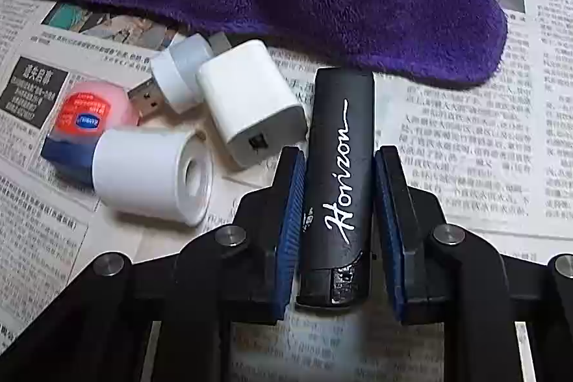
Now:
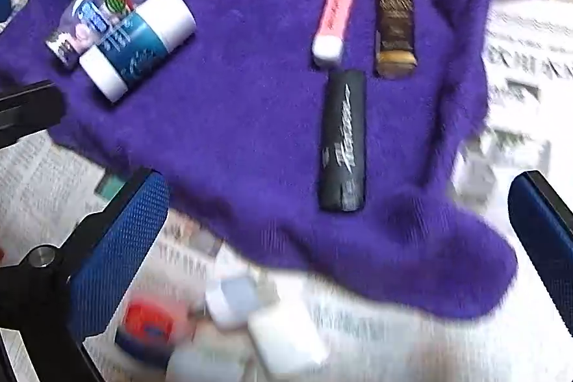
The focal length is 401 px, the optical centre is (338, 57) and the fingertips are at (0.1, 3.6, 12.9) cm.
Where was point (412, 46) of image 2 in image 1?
out of view
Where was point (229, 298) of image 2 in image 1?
[178, 62]
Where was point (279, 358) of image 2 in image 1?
[235, 106]
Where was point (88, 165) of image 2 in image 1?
[39, 2]
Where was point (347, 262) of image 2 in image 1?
out of view
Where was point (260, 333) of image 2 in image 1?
[211, 82]
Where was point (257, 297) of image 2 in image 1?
[211, 53]
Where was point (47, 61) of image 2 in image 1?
out of view
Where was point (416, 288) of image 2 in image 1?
[395, 31]
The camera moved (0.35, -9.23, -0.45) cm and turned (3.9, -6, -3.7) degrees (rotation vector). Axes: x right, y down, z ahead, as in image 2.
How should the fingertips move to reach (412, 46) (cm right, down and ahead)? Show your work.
In image 1: out of view, so can't triangulate
Estimated depth: about 22.6 cm
Right of the camera = (x - centre x) * depth / focal length = (412 - 338) * 22.6 / 401 = 4.2 cm
Down from the camera = (y - centre y) * depth / focal length = (46 - 57) * 22.6 / 401 = -0.6 cm
Offset = (right, down, depth) - fingertips = (4.2, -0.6, 22.6) - (0.1, 3.6, 12.9) = (4.1, -4.2, 9.7) cm
Between the fingers? no
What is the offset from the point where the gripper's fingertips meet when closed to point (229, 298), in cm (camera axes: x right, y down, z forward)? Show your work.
In image 1: (178, 62)
Lens distortion: too large to triangulate
Estimated depth: about 13.7 cm
Right of the camera: about -4.4 cm
Down from the camera: about 9.8 cm
Offset = (right, down, depth) - fingertips = (-4.4, 9.8, 13.7) - (0.1, 3.6, 12.9) = (-4.5, 6.2, 0.8) cm
Between the fingers? no
